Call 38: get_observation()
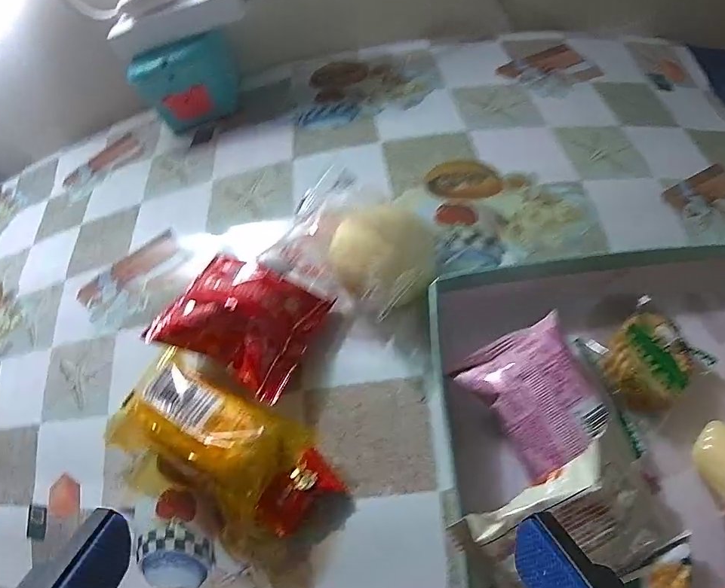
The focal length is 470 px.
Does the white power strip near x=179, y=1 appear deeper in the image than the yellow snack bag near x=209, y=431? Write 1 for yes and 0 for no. 1
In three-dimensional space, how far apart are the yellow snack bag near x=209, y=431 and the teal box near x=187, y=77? 29.4 cm.
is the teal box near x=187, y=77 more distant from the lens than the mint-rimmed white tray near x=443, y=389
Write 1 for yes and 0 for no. 1
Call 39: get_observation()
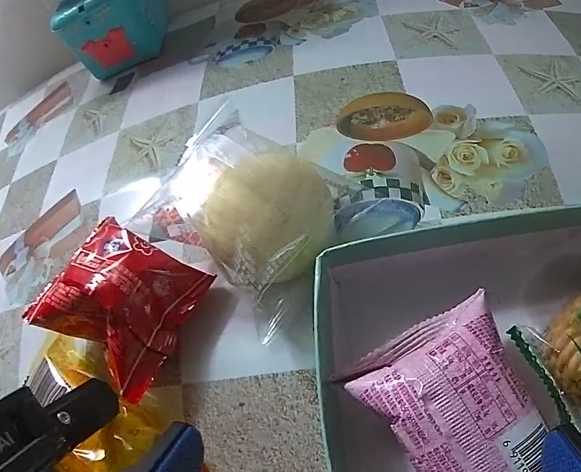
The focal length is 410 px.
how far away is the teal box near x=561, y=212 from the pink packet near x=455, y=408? 9.6 cm.
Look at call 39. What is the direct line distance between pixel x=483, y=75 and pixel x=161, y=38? 26.6 cm.
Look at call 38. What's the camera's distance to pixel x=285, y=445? 22.0 cm.
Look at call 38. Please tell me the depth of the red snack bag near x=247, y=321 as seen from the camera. 23.4 cm.
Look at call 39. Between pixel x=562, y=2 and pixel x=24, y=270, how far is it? 46.5 cm.
